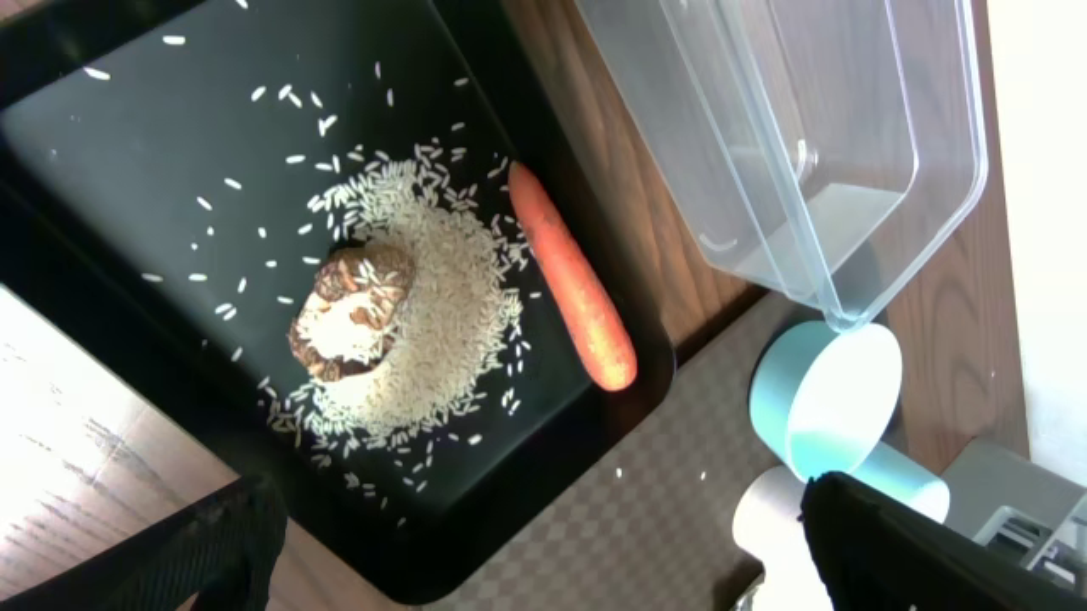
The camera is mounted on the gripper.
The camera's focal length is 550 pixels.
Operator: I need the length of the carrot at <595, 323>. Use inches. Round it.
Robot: 5 inches
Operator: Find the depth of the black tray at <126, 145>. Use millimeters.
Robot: 198 millimeters
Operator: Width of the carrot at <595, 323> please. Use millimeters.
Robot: 22 millimeters
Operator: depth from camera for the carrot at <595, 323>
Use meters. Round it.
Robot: 0.29 meters
